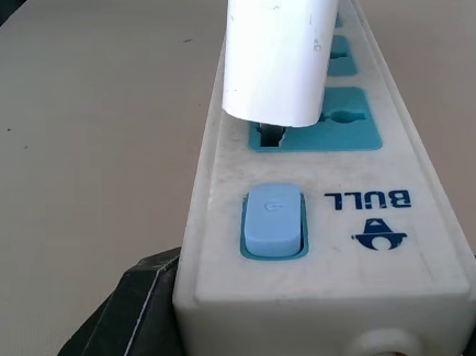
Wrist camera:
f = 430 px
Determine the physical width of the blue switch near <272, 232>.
1.0cm.
